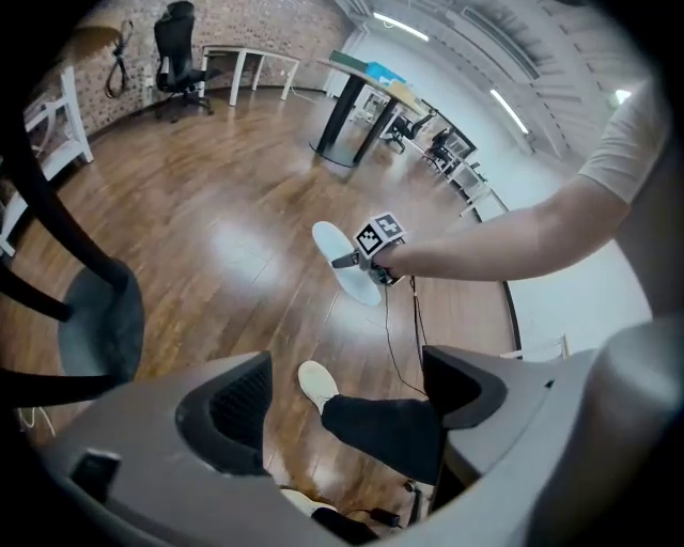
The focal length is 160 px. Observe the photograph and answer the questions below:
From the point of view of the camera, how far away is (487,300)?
5.082 feet

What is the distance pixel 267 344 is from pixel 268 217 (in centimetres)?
59.3

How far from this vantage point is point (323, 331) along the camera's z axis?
0.624 meters

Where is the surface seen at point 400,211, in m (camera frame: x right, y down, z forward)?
(0.526, -0.564, 1.413)

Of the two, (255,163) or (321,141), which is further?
(321,141)

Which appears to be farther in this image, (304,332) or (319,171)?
(319,171)

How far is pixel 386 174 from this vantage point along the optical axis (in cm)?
171.7

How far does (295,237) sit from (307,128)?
161.1cm

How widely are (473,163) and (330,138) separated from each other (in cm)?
523.7

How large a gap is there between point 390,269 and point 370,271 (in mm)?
59

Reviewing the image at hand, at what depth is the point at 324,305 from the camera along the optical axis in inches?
26.79

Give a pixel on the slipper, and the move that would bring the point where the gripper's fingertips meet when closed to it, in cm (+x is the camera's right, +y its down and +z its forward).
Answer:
(330, 243), offset (-5.0, -14.4, 40.5)

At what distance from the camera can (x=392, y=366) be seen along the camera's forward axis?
68.7cm

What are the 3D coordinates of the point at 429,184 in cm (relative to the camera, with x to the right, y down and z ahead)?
(152.7, -156.3, 249.7)

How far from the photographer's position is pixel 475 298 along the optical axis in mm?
1397

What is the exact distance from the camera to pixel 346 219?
1005mm

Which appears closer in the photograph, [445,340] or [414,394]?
[414,394]

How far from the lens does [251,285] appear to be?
57.5cm
